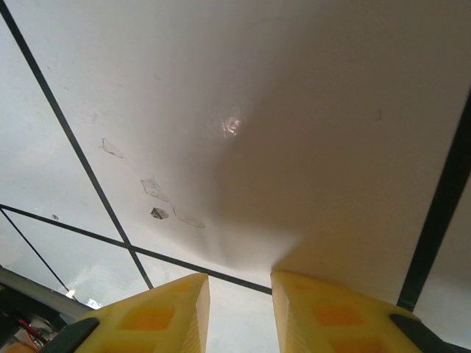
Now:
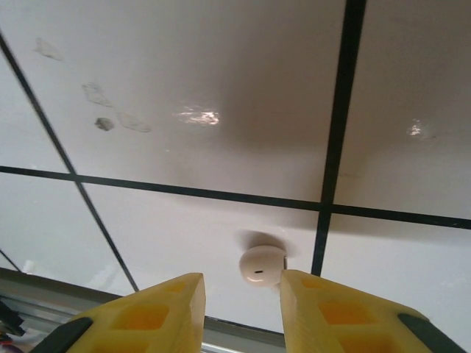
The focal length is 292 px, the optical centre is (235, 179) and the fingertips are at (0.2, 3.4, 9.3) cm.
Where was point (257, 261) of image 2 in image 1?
out of view
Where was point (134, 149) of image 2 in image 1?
[187, 238]
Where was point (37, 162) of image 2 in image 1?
[95, 228]
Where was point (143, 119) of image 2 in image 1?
[197, 216]
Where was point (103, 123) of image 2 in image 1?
[158, 212]
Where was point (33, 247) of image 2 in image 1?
[90, 288]
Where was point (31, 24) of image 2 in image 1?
[97, 127]
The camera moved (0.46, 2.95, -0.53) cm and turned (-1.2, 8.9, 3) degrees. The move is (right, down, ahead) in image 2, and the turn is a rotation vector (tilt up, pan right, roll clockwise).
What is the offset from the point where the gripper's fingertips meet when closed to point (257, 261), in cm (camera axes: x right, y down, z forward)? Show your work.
Match in image 1: out of view, so can't triangulate
Estimated depth ~ 10.8 cm
Right of the camera = (x - centre x) * depth / focal length = (257 - 235) * 10.8 / 292 = 0.8 cm
Down from the camera = (y - centre y) * depth / focal length = (261 - 179) * 10.8 / 292 = 3.0 cm
From the fingertips = (right, down, depth) - fingertips = (0.8, 3.0, 10.8) - (0.2, 3.4, 9.3) = (0.6, -0.4, 1.5) cm
Between the fingers? no
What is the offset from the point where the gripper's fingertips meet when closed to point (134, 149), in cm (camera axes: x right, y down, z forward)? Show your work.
Match in image 1: (187, 238)
Lens distortion: small
Corrected for the turn = (187, 238) rotated by (1.2, -8.9, -3) degrees = (142, 237)
Parallax in y = 237 - 149 = 88 px
Pixels from centre = 237 - 179 = 58 px
Depth = (focal length * move down - pixels from centre * move ahead) / parallax = (292 * 2.95 - 58 * (-0.53)) / 88 = (861.4 - (-30.74)) / 88 = 892.14 / 88 = 10.1 cm
Right of the camera = (x - centre x) * depth / focal length = (134 - 235) * 10.1 / 292 = -3.5 cm
Down from the camera = (y - centre y) * depth / focal length = (149 - 179) * 10.1 / 292 = -1.0 cm
From the fingertips = (right, down, depth) - fingertips = (-3.5, -1.0, 10.1) - (0.2, 3.4, 9.3) = (-3.7, -4.4, 0.8) cm
Between the fingers? no
